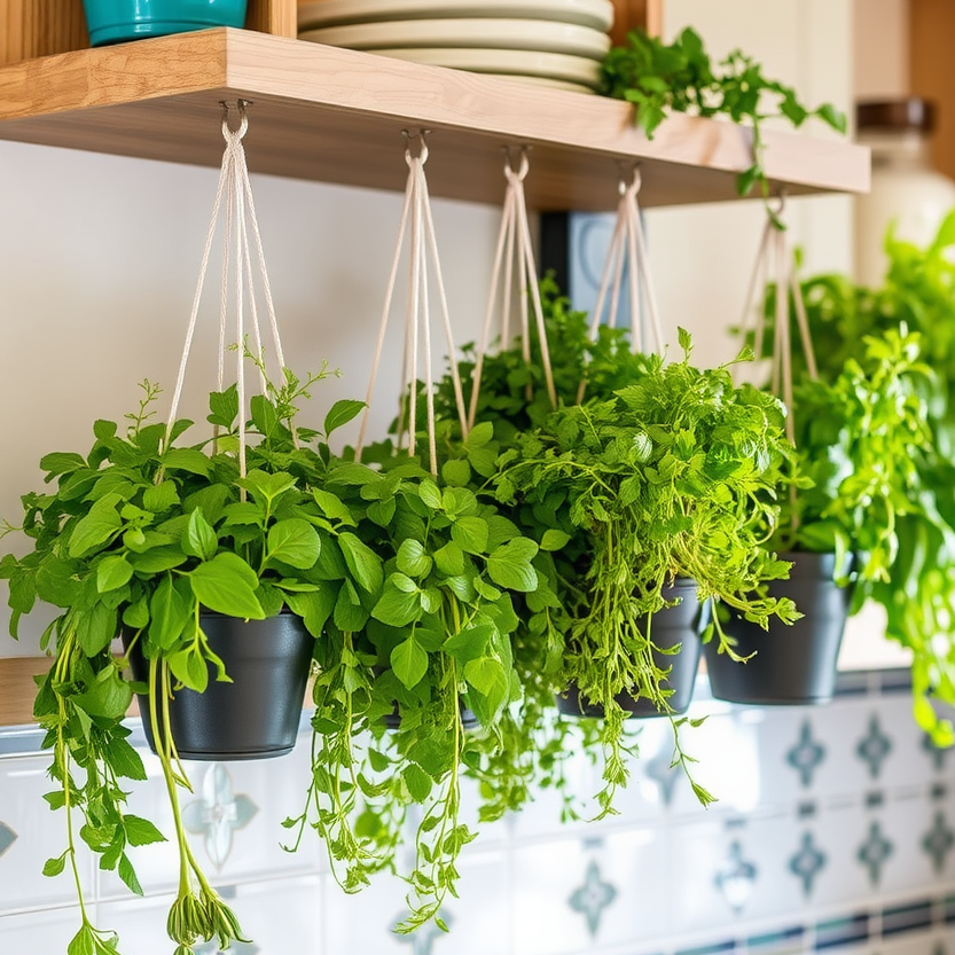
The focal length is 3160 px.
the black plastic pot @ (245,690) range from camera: 195 centimeters.
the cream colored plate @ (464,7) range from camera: 212 centimeters.
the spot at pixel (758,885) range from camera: 301 centimeters.
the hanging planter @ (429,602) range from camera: 197 centimeters.
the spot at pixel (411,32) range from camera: 211 centimeters.
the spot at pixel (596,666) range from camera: 209 centimeters.
